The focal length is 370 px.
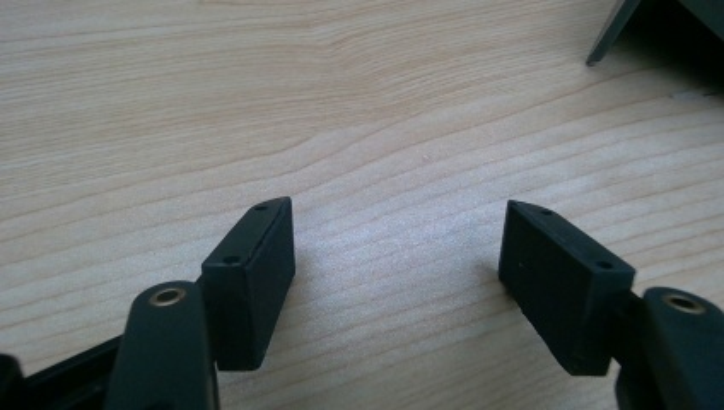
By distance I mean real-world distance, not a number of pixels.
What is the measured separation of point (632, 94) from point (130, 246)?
0.189 metres

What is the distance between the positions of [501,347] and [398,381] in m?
0.029

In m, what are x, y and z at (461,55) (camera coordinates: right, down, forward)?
(0.042, -0.063, 0.155)

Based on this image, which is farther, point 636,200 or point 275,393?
point 636,200

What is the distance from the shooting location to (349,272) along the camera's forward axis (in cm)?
10.9

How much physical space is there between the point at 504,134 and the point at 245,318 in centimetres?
11.0

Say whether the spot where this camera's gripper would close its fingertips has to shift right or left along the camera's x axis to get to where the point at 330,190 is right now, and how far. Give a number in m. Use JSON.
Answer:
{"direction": "left", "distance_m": 0.020}

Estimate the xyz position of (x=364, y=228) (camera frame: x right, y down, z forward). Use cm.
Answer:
(0.1, 0.7, 11.6)

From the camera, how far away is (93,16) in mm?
165

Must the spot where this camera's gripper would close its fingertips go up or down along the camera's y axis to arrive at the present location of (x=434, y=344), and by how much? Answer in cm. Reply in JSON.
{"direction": "down", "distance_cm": 3.0}

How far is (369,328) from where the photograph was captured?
10.1 cm

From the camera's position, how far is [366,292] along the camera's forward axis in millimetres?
106

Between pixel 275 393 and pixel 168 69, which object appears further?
pixel 168 69

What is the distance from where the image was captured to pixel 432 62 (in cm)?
15.3

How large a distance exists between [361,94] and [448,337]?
0.093 m

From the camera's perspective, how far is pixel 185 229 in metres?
0.114

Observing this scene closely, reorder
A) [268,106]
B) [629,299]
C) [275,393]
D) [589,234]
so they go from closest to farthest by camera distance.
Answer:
[629,299] < [275,393] < [589,234] < [268,106]

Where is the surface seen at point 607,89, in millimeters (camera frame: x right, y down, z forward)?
(98, -46, 147)

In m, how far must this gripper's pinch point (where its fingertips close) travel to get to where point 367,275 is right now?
0.016

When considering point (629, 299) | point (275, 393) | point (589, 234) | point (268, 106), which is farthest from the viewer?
point (268, 106)

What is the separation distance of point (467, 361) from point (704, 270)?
0.079 meters

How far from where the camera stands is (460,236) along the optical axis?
115mm

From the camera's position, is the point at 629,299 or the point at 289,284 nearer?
the point at 629,299

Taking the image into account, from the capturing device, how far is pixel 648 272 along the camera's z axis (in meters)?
0.110

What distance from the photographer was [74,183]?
122mm

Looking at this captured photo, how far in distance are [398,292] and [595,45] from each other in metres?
0.134

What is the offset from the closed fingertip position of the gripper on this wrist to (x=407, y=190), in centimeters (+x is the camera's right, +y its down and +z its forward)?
(0.5, -1.2, 0.9)
